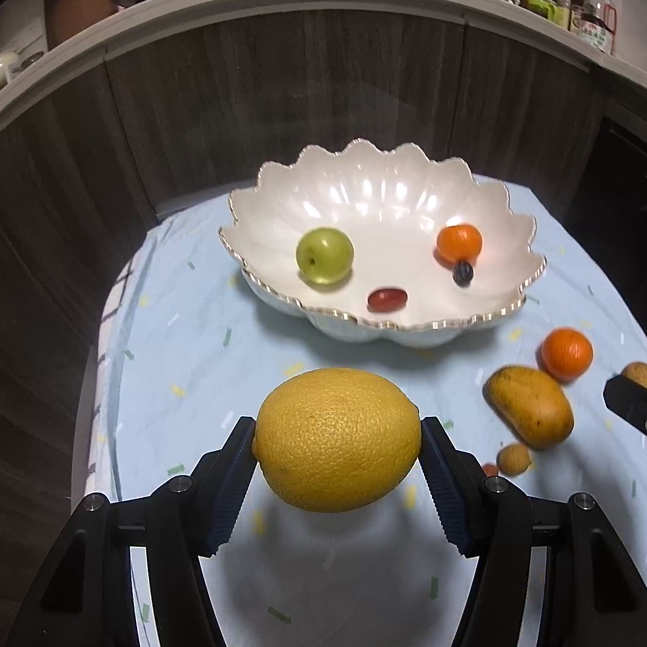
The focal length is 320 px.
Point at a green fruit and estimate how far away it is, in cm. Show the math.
Position in the image: (325, 250)
Endpoints: (296, 256), (353, 256)
Span in the image = 353 - 296 = 57 px
True span ≈ 4.8 cm
Depth = focal length × true span / span in the image = 320 × 4.8 / 57 = 26.9 cm
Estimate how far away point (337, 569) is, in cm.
15.6
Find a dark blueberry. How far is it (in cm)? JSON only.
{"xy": [463, 273], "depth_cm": 26.8}
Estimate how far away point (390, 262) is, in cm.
29.8
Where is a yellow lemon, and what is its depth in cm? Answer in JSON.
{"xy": [336, 434], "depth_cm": 9.0}
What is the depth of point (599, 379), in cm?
21.8
